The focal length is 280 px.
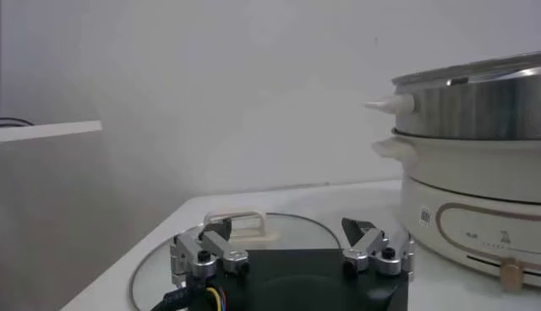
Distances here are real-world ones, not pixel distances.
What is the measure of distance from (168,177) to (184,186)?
49 millimetres

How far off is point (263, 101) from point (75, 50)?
49.4cm

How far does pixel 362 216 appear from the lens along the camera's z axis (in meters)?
0.481

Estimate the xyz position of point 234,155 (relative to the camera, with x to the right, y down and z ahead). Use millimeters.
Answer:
(-97, -8, 702)

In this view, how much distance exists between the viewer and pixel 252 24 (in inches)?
25.16

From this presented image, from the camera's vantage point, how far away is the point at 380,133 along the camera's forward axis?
0.656 metres

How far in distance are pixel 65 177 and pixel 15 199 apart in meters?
0.179

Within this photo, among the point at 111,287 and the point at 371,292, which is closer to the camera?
the point at 371,292

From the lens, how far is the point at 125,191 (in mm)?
750

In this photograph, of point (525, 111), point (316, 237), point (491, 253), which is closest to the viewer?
point (525, 111)

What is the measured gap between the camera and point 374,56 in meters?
0.626

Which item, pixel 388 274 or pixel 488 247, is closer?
pixel 388 274

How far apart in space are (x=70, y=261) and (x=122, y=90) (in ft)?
1.758

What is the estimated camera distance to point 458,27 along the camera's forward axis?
1.964 feet

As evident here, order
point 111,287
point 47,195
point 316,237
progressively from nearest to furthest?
point 111,287 → point 316,237 → point 47,195

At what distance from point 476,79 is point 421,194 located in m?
0.144

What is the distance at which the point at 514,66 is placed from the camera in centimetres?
23.6

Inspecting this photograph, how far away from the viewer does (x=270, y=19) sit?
0.633 m

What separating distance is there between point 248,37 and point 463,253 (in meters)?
0.581

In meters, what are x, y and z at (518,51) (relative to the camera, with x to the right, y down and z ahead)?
(0.534, -0.233, 0.599)

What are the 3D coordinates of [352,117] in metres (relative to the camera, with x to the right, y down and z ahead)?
(0.186, -0.097, 0.656)

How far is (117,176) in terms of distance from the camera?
744mm

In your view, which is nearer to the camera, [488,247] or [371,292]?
[371,292]
